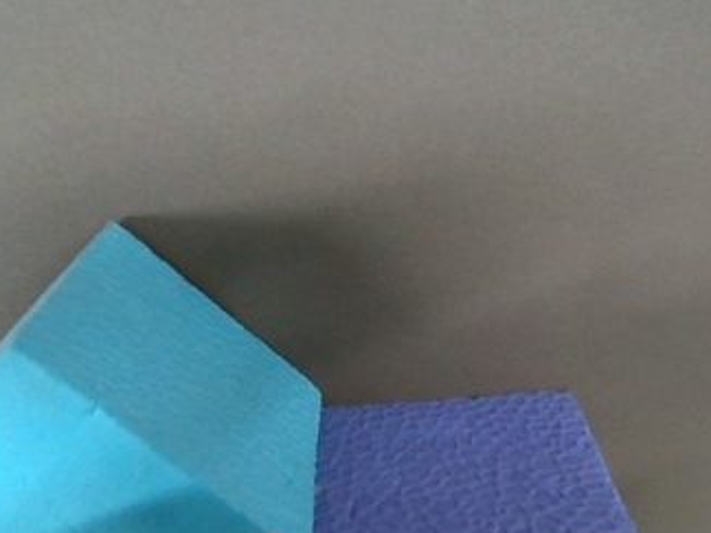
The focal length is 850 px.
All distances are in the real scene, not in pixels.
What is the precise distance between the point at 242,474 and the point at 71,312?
0.04 meters

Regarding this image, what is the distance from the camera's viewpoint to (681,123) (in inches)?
6.60

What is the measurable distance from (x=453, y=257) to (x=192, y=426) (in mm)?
66

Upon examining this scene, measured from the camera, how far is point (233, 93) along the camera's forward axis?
169 millimetres

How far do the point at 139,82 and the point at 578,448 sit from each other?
0.369 ft

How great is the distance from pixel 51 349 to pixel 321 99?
0.07 metres

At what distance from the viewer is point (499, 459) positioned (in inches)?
6.59

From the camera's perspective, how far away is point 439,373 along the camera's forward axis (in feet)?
0.62

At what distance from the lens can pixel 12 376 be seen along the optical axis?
0.418 feet

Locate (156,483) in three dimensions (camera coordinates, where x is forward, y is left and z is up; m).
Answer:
(0.133, 0.030, -0.033)

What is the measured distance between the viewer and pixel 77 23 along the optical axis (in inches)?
6.51

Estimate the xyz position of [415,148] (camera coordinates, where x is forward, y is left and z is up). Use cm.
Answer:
(17.1, -1.2, 2.4)

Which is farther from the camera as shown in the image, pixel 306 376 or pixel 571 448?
pixel 306 376

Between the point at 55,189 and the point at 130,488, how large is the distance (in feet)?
0.23

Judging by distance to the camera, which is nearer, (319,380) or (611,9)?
(611,9)

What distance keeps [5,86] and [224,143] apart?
42 mm

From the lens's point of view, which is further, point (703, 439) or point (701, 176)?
point (703, 439)

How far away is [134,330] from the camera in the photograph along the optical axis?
15.4cm

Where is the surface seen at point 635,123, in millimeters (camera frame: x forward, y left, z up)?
(168, -57, 29)

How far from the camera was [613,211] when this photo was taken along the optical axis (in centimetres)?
17.4

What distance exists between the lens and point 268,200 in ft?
0.58
